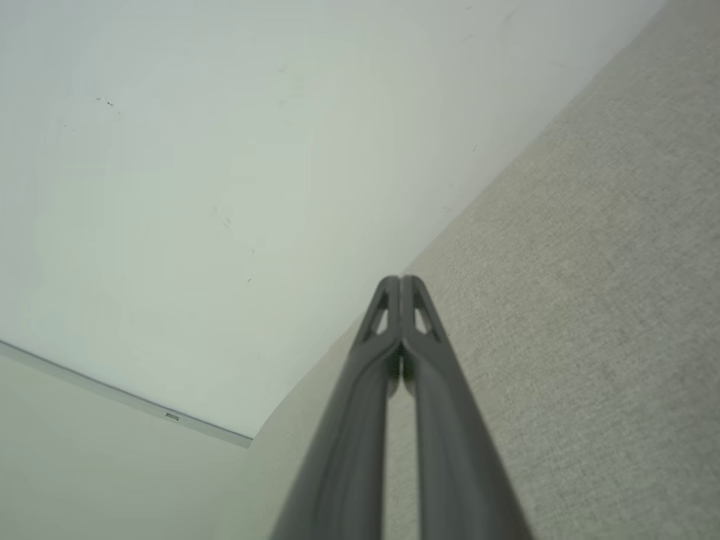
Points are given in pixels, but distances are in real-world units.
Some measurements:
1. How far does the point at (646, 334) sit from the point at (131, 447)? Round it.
49 inches
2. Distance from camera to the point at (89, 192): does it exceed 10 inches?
yes
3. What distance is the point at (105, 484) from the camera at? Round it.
38 inches
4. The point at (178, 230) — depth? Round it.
29 inches
